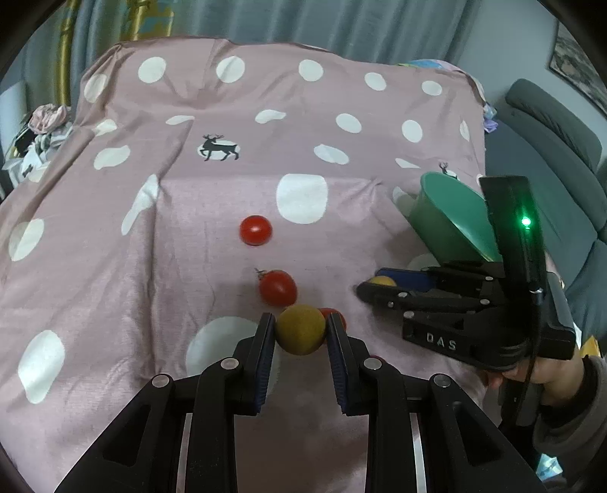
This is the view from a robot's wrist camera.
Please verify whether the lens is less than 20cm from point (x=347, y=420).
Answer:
yes
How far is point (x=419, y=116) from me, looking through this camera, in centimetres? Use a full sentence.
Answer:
The depth of point (x=419, y=116) is 52.8cm.
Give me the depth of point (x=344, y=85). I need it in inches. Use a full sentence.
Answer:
Measured from the camera, point (x=344, y=85) is 19.3in away.
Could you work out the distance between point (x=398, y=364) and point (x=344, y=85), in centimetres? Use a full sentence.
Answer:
The estimated distance from point (x=344, y=85) to point (x=398, y=364) is 64.1cm.
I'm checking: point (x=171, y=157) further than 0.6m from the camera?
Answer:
no
